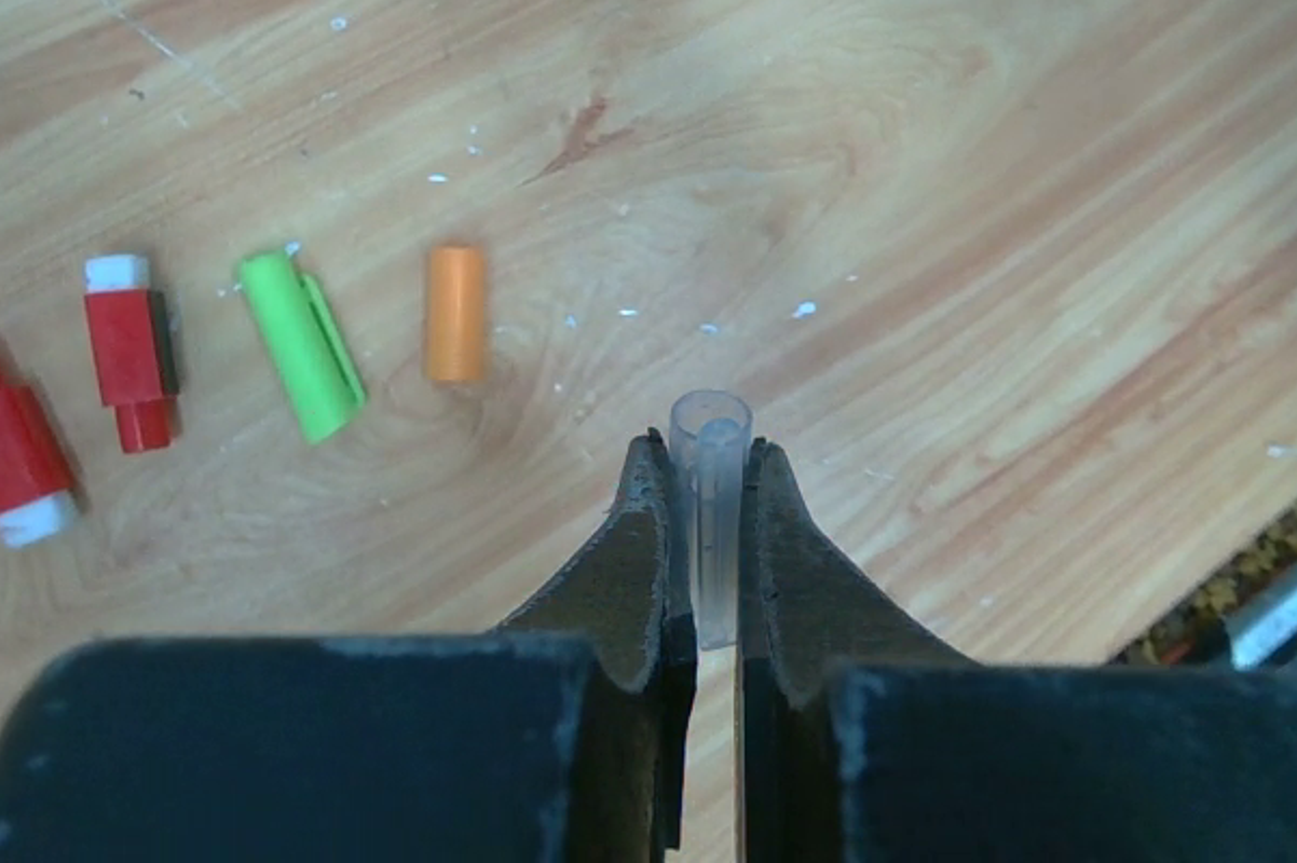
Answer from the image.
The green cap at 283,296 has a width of 0.015 m.
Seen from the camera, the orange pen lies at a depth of 0.210 m.
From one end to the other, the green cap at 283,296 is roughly 0.040 m.
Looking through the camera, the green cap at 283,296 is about 0.199 m away.
